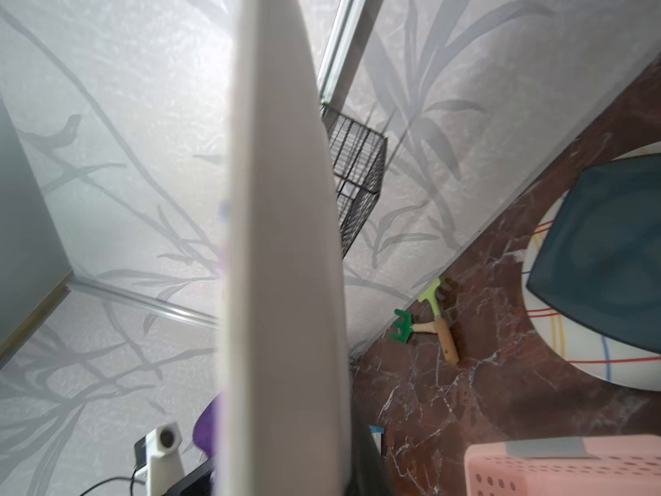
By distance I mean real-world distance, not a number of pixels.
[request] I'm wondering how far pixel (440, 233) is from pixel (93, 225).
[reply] 856 mm
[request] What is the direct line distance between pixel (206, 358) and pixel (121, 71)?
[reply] 733 mm
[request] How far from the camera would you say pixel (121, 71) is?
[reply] 469 mm
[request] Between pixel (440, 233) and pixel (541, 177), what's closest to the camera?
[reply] pixel (541, 177)
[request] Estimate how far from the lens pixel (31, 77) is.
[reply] 485 mm
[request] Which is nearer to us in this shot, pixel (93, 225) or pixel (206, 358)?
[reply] pixel (93, 225)
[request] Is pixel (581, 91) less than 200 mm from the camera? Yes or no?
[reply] no
